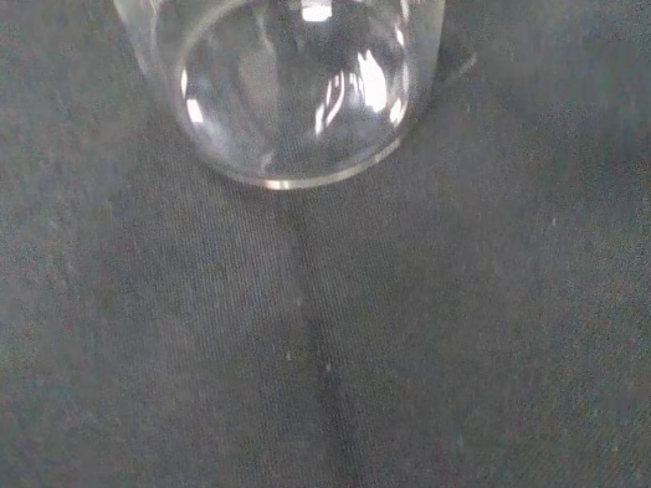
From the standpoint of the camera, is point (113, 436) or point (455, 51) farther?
point (455, 51)

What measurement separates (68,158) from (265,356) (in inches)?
2.73

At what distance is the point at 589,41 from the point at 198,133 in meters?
0.096

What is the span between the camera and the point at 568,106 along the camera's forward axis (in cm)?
17.7

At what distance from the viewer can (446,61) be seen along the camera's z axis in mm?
186

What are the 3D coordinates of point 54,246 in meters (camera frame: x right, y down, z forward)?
(-0.060, 0.001, 0.168)

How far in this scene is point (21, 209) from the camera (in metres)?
0.173

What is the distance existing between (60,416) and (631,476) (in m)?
0.109

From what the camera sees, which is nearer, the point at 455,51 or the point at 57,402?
the point at 57,402

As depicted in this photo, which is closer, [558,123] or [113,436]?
[113,436]

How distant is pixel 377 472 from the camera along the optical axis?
0.465ft

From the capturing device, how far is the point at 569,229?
16.2 centimetres

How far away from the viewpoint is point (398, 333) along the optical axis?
0.157m

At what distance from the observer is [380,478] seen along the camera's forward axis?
141 mm

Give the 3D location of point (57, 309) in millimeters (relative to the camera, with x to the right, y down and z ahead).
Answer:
(-57, 14, 161)

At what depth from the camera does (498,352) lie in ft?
0.497

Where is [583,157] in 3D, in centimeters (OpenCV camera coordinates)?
(5.7, -1.9, 17.0)

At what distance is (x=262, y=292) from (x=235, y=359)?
16mm

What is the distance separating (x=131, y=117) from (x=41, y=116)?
0.072ft

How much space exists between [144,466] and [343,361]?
0.142ft

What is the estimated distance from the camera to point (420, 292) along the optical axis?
16.0 centimetres
